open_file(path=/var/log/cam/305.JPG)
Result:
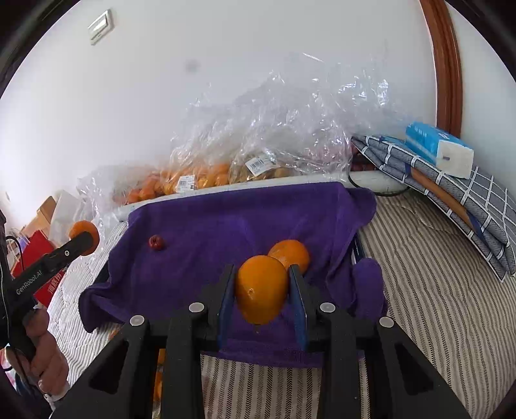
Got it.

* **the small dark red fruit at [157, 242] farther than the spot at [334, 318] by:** 18.6 cm
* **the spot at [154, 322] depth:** 6.9 cm
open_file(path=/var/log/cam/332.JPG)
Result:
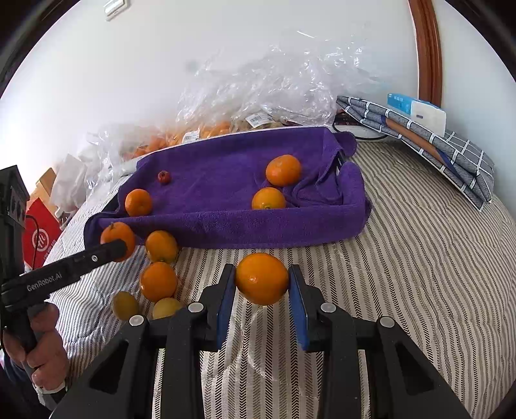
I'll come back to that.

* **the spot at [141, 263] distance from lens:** 18.7 cm
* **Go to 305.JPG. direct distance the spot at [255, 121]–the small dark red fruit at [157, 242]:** 26.9 cm
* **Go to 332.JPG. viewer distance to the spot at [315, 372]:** 9.2 cm
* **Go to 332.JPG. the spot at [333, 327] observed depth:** 6.4 cm
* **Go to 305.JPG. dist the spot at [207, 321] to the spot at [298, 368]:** 10.1 cm
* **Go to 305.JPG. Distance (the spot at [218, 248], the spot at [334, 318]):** 19.3 cm
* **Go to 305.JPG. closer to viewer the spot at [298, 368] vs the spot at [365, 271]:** The spot at [298, 368]
